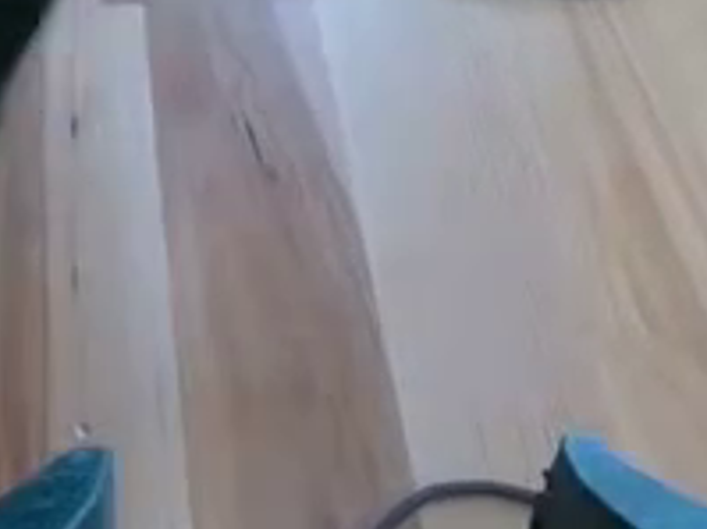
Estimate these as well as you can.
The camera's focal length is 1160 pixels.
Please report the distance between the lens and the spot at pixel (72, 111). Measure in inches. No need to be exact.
Roughly 11in from the viewpoint.

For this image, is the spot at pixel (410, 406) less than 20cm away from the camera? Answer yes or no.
No.

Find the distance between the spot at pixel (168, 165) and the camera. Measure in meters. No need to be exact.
About 0.27m from the camera.

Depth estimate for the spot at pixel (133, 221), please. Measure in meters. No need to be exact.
About 0.26m.

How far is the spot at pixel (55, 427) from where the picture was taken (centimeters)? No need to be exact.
22cm.

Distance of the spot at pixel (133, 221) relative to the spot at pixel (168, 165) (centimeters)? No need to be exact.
2cm

